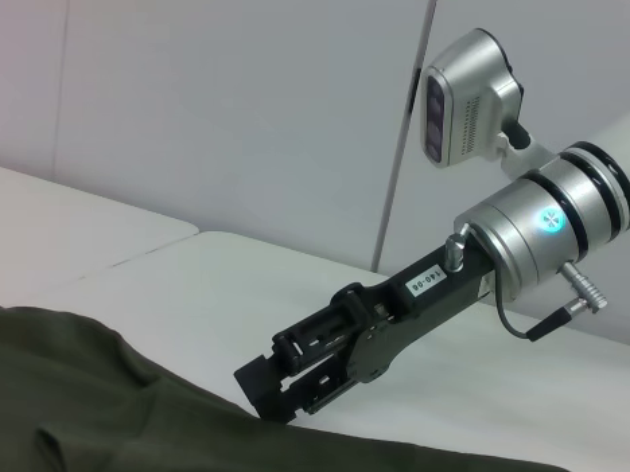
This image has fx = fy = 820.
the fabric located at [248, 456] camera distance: 43.2 cm.
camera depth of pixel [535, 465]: 43.4 cm.
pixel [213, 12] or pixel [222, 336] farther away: Pixel [213, 12].
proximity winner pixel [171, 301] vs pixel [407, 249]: Pixel [171, 301].
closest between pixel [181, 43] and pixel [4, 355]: Pixel [4, 355].
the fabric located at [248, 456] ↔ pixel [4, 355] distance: 17.2 cm.
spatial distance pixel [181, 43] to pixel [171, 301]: 31.7 cm.
